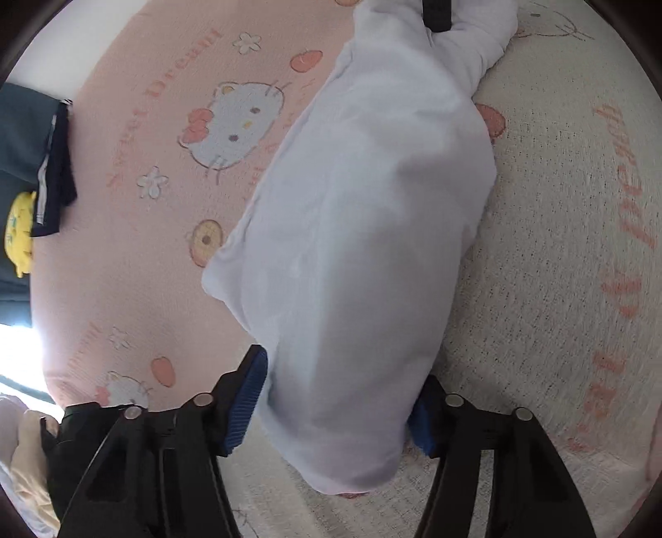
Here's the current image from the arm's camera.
Point (316,494) has a depth from the camera of 12.5 cm.
Seen from the camera, point (386,473) lies at a depth of 8.0 cm.
Comparing how far point (198,254) and point (218,373) are from the camera, the farther is point (198,254).
In this image, the depth of point (114,228) is roughly 30.4 cm.
The distance between the lens and point (146,102) is 25.9 cm.
The range from the camera to point (344,320) is 8.4 cm.
